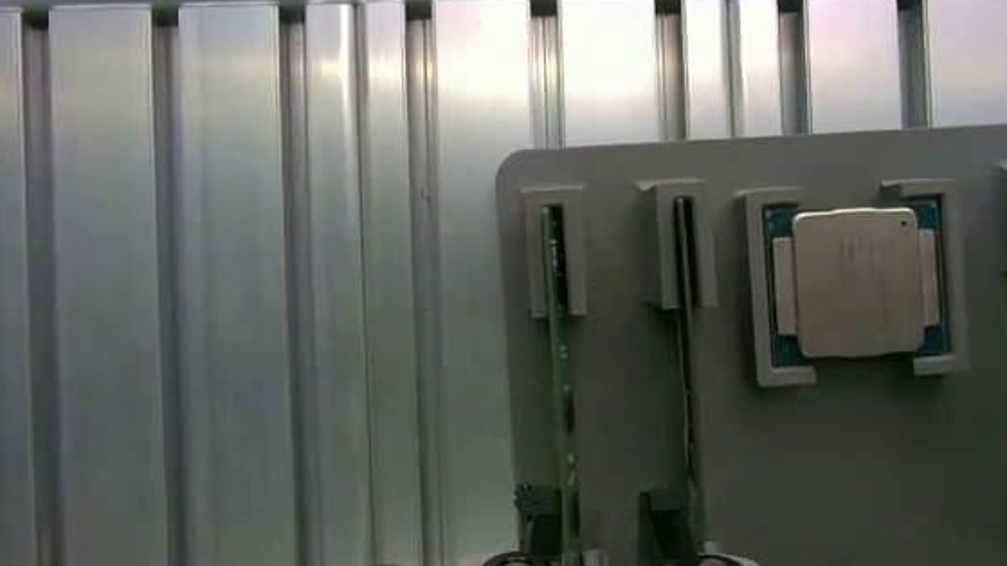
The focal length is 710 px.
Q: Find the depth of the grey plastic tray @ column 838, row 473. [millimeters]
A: 220 mm
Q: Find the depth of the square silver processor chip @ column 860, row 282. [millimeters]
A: 206 mm
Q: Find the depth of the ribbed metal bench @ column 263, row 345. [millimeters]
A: 220 mm
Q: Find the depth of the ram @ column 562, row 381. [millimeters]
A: 200 mm
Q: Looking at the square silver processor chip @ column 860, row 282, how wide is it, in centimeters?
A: 3.8 cm
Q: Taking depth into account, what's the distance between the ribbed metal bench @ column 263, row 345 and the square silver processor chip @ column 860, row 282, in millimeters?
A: 182 mm
